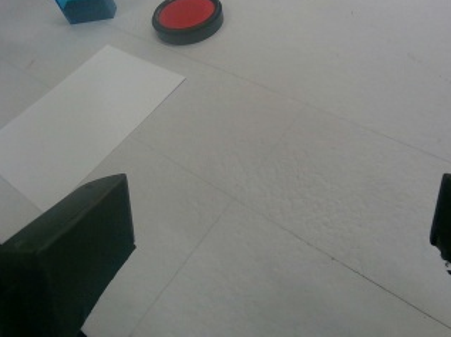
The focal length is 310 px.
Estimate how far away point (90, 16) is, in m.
0.326
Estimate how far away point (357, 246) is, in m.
0.171
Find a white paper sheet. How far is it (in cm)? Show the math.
Pixel: (53, 144)
Edges: (11, 182), (138, 58)
Size in pixels = sqrt((138 - 11)**2 + (182 - 58)**2) = 177 px
Actual size ~ 14.5 cm
Distance from the camera = focal length * actual size / size in pixels = 310 * 14.5 / 177 = 25.4 cm
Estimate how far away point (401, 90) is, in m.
0.228
